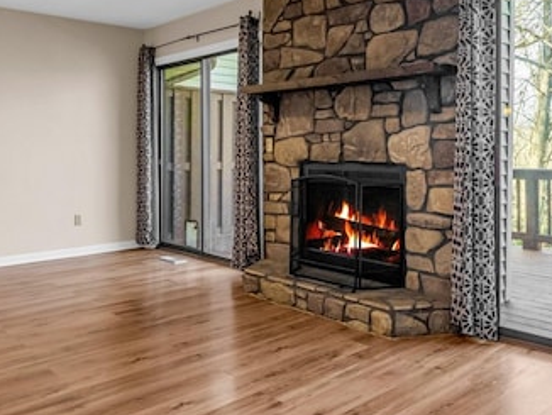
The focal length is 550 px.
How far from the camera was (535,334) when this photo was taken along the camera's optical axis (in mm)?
3396

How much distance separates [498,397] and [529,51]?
6.99 feet

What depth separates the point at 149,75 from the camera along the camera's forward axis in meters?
6.59

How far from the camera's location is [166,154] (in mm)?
6695

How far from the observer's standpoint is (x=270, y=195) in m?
5.08

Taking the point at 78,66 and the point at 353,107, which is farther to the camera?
the point at 78,66

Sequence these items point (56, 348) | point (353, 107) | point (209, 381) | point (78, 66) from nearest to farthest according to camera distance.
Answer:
point (209, 381)
point (56, 348)
point (353, 107)
point (78, 66)

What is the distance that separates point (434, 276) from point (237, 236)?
7.06 ft

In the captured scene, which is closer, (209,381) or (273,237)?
(209,381)

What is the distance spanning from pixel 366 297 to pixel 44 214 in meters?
4.01

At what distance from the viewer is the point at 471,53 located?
3.28 meters

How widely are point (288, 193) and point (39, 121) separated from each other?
3.05m

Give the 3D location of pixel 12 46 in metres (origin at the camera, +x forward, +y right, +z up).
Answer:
(5.82, -2.77, 1.71)

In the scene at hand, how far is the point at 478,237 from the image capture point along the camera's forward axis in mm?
3405

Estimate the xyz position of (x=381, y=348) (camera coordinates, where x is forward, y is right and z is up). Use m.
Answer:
(3.37, 0.65, -0.85)

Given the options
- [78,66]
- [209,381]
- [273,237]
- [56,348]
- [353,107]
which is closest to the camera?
[209,381]

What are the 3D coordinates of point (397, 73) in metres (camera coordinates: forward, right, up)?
(3.57, 0.82, 0.90)

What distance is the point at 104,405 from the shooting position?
2.71 m

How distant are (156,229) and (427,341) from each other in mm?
4203

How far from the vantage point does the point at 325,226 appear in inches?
179

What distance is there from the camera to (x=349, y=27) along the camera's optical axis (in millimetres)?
4180

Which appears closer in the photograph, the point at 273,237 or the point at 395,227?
the point at 395,227

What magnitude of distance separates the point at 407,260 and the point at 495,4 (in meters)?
1.84
